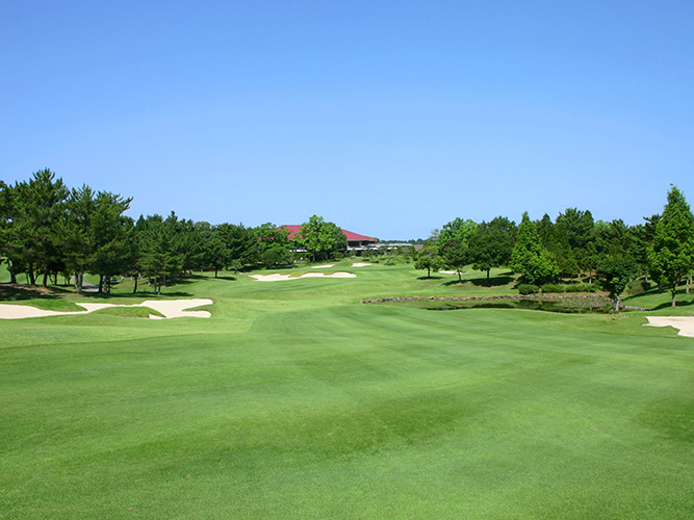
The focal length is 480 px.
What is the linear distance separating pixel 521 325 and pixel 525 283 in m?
32.8

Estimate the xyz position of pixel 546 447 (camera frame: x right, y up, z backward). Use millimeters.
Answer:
(3744, -3519, -8929)

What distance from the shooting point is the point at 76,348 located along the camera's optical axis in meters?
17.1

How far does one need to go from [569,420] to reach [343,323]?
22210 millimetres

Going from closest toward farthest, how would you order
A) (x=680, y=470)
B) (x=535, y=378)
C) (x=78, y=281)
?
(x=680, y=470)
(x=535, y=378)
(x=78, y=281)

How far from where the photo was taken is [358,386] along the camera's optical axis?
43.6ft

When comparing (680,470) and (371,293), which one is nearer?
(680,470)

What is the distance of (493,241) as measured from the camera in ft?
220

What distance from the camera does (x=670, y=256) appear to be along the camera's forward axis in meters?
41.2

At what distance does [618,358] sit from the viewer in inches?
714

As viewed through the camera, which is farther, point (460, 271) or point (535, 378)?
point (460, 271)

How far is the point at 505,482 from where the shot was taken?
7.36 metres

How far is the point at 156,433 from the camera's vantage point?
8816mm

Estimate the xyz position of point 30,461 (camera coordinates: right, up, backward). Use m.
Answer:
(-4.79, -3.06, -7.33)

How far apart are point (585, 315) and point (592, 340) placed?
47.6 feet

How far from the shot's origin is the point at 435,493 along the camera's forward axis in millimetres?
6917

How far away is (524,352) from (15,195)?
1848 inches

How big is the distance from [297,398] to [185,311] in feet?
85.0

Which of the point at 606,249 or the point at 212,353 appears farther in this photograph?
the point at 606,249

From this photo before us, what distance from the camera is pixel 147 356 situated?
16193 mm

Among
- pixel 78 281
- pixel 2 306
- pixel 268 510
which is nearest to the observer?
pixel 268 510

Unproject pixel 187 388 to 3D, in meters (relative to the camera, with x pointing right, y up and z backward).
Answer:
(-4.05, -3.28, -12.26)

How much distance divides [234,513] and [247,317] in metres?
29.2
